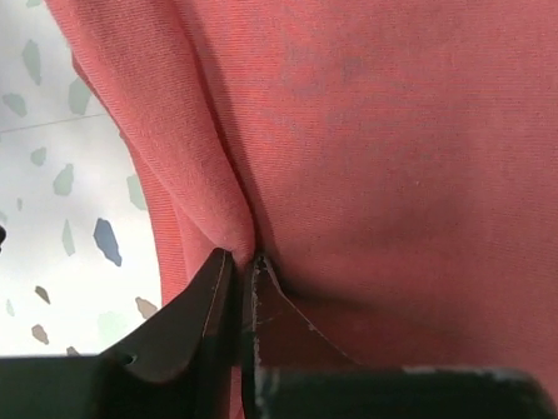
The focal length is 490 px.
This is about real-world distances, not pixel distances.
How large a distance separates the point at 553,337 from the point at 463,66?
0.07 meters

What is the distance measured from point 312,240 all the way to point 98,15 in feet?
0.30

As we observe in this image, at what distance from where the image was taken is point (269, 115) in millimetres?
140

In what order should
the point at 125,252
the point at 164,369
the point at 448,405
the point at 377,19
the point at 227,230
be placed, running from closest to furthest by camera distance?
the point at 448,405 < the point at 164,369 < the point at 377,19 < the point at 227,230 < the point at 125,252

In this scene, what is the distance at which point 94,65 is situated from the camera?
0.14 m

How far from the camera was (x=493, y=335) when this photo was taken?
0.14 meters

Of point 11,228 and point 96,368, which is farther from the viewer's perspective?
point 11,228

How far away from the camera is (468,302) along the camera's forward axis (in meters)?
0.14

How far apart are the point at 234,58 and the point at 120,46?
34 millimetres

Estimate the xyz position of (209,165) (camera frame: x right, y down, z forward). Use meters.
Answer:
(-0.021, -0.013, 0.144)

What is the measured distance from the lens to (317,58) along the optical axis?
0.13 m

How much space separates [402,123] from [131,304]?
12.4 cm

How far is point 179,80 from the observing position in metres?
0.14

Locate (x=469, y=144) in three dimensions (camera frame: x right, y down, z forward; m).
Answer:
(0.049, -0.017, 0.126)

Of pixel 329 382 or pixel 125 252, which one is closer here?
pixel 329 382

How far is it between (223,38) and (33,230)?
0.409ft

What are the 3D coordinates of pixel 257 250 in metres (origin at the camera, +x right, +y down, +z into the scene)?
(-0.007, 0.013, 0.151)

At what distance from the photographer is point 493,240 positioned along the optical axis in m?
0.13

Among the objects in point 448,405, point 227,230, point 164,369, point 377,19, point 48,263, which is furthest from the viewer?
point 48,263

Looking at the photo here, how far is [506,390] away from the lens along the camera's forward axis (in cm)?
3.4

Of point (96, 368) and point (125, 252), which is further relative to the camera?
point (125, 252)

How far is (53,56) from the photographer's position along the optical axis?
180 mm

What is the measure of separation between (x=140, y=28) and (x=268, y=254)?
0.08 m
